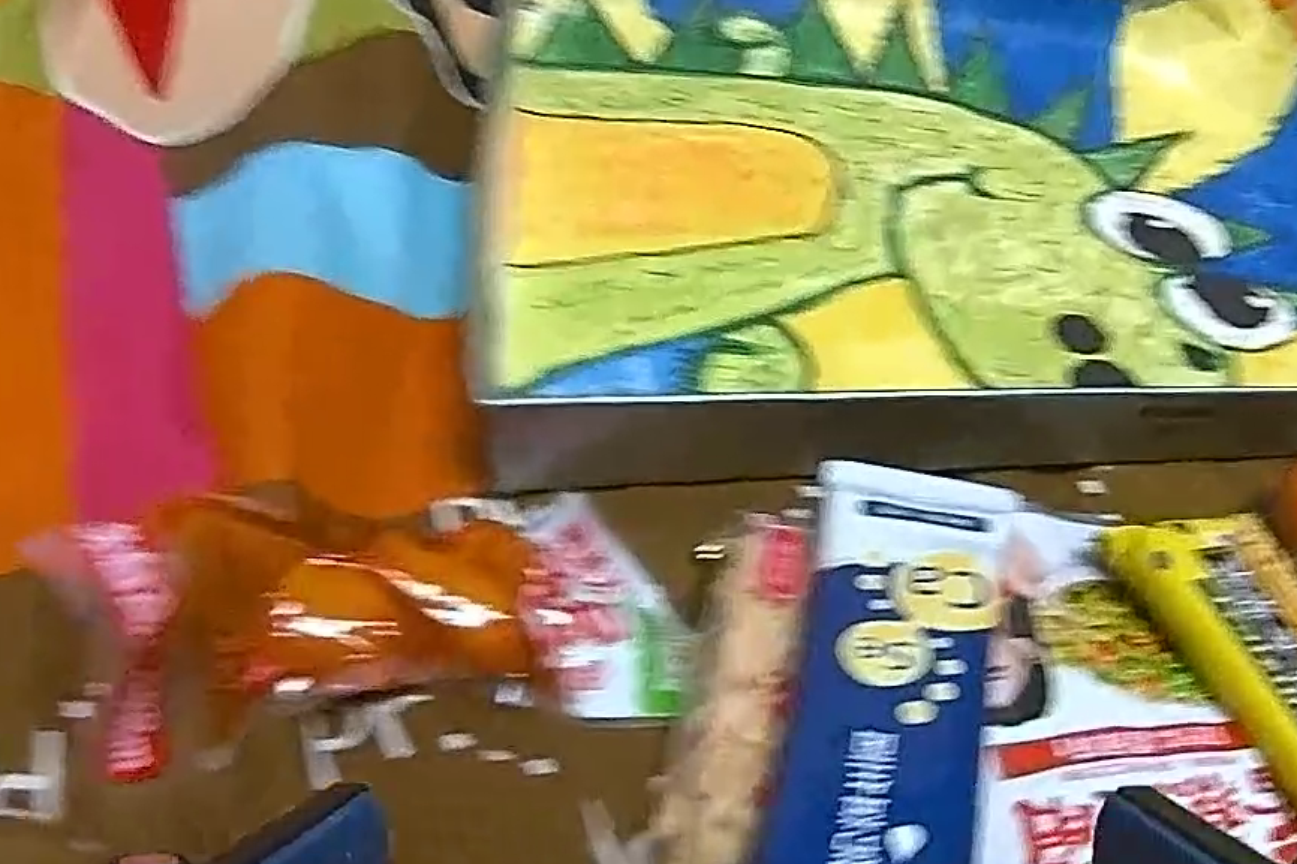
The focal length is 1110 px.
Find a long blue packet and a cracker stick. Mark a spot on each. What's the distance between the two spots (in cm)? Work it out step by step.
Long blue packet: at (851, 791), depth: about 19.2 cm
Cracker stick: at (733, 703), depth: about 21.9 cm
Gap across the image: about 2.4 cm
Depth gap = 21.9 - 19.2 = 2.7 cm
Total distance = sqrt(gap across the image^2 + depth gap^2) = sqrt(2.4^2 + 2.7^2) = 3.6 cm
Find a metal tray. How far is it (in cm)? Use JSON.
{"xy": [927, 427], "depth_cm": 28.4}
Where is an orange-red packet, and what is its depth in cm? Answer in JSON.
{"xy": [342, 610], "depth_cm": 21.5}
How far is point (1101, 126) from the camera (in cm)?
41.8
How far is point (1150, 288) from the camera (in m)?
0.36
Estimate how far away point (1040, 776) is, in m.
0.21
